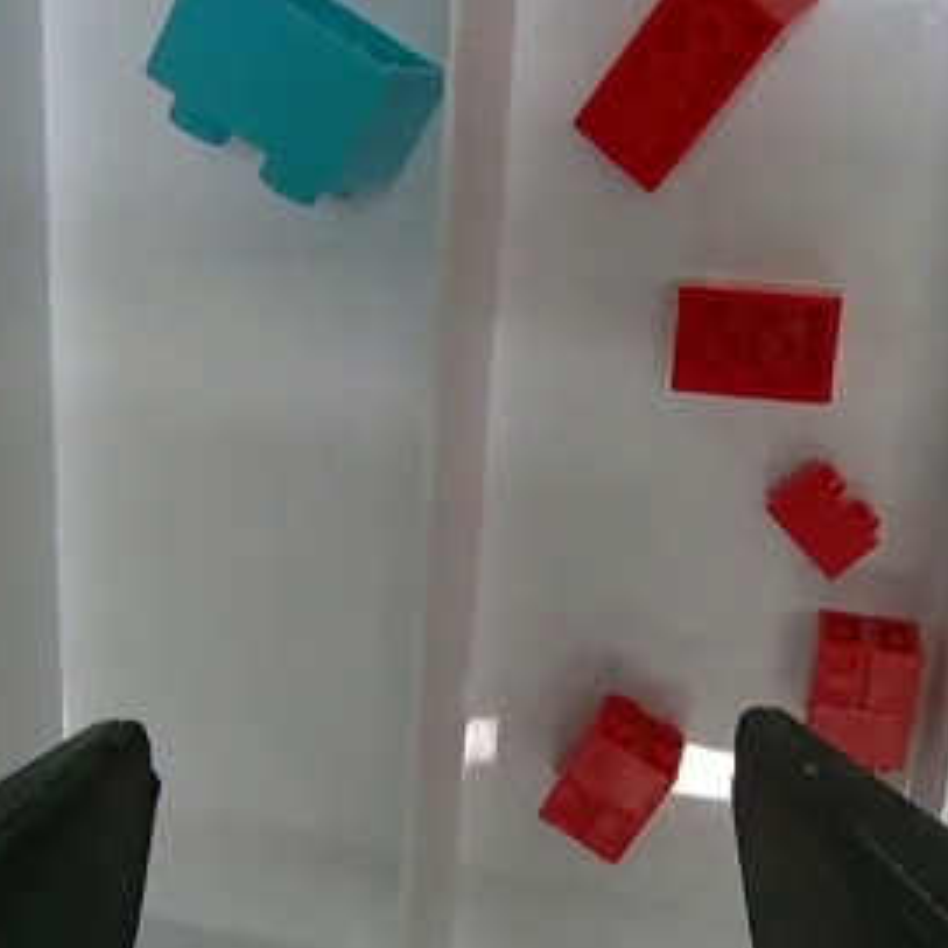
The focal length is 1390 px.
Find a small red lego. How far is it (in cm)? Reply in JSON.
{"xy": [617, 774], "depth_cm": 22.7}
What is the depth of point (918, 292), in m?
0.206
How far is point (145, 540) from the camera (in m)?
0.251
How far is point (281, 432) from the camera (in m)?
0.238
